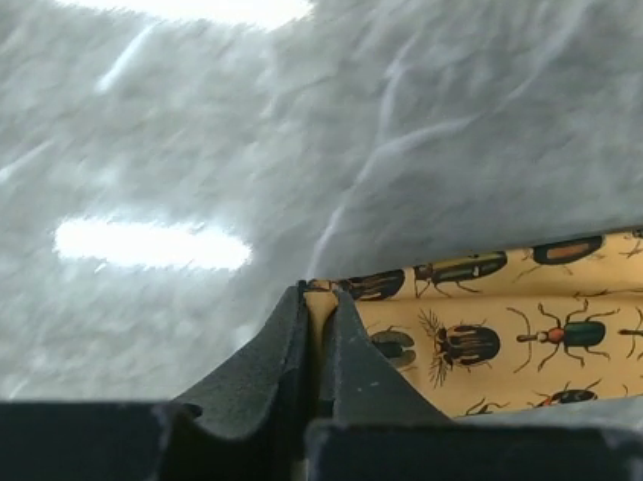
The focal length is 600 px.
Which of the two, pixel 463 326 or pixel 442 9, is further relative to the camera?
pixel 463 326

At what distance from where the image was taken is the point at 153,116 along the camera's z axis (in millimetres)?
178

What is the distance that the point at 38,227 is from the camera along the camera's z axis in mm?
188

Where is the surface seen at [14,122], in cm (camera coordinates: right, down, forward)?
(-9.1, -3.5, 17.9)

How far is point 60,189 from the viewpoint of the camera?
185mm

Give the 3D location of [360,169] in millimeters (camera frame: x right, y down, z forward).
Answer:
(12, -22, 181)

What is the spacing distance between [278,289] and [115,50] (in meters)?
0.086

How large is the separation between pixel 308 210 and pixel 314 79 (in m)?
0.039

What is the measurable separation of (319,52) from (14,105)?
9.1 cm

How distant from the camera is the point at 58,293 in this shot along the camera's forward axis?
195 mm

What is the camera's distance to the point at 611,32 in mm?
168

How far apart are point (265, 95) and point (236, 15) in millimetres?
23

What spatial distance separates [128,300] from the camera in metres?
0.195

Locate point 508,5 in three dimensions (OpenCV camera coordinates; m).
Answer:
(0.053, -0.067, 0.166)

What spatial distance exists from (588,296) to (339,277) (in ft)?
0.263

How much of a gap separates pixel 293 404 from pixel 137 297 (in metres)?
0.126

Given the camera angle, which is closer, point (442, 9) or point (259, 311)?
point (442, 9)

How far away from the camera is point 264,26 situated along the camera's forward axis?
16.9 cm

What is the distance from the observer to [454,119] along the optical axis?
0.176 metres

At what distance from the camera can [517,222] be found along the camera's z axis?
18.5 cm
